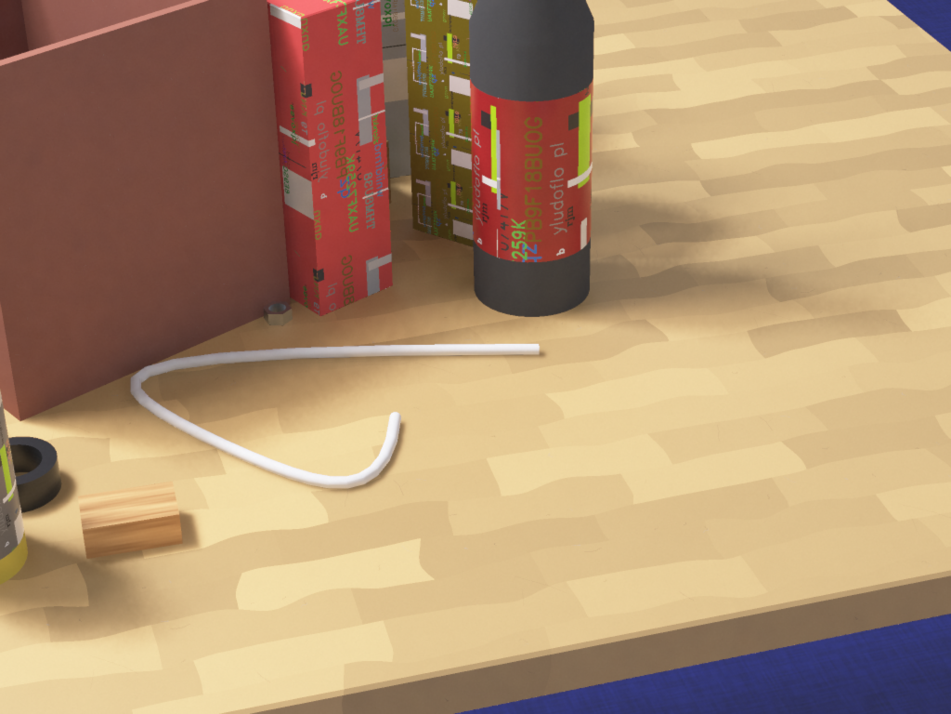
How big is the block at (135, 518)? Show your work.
Actual size ≈ 5.1 cm
Opposite edges: (81, 527), (179, 512)
Size in pixels = √((179 - 81)² + (527 - 512)²) = 99 px
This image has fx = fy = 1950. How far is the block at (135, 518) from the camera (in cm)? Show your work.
Distance = focal length · actual size / size in pixels = 1950 · 5.1 / 99 = 100.5 cm
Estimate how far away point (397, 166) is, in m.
1.412
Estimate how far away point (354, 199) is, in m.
1.228
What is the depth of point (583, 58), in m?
1.168
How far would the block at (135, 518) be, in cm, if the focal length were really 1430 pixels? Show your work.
Distance = focal length · actual size / size in pixels = 1430 · 5.1 / 99 = 73.7 cm
